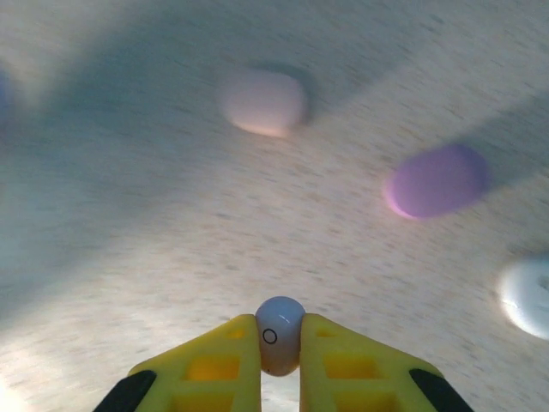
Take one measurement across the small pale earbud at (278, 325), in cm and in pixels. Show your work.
True span ≈ 2.1 cm
Edge pixels: (272, 375), (282, 296)
Span in the image = √((282 - 272)² + (375 - 296)²) = 80 px
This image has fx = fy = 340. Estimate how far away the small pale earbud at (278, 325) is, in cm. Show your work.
Depth = focal length × true span / span in the image = 340 × 2.1 / 80 = 8.9 cm
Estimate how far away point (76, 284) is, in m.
0.267
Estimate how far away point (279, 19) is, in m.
0.256
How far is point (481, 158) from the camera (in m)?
0.199
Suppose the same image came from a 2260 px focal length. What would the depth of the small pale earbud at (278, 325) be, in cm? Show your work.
Depth = focal length × true span / span in the image = 2260 × 2.1 / 80 = 59.3 cm
